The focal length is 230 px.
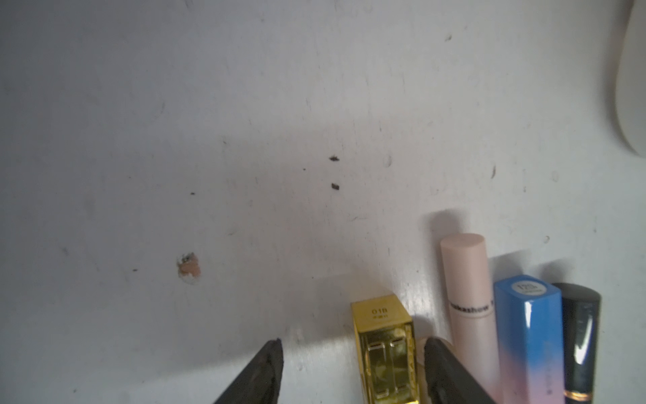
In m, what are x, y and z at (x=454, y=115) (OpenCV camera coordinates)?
(0.050, -0.043, 0.101)

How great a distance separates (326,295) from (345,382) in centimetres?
4.6

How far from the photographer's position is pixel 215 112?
0.299 feet

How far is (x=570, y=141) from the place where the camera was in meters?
0.110

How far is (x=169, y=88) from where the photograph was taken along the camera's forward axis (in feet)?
0.289

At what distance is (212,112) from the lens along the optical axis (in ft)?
0.298

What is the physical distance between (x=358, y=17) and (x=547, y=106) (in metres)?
0.094

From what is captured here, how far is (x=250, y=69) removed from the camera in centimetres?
9.0

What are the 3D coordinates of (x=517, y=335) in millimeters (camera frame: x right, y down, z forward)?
(85, 53, 110)

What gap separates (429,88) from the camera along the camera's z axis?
9.8 cm

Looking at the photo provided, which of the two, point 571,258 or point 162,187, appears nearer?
point 162,187

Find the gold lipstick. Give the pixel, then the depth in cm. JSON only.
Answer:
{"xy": [384, 349], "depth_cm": 9.2}

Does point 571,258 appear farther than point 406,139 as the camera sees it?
Yes

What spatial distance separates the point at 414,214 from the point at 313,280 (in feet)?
0.183

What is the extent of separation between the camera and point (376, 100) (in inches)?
3.82

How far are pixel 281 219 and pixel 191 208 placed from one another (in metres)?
0.038

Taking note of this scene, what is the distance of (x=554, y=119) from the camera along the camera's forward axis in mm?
107
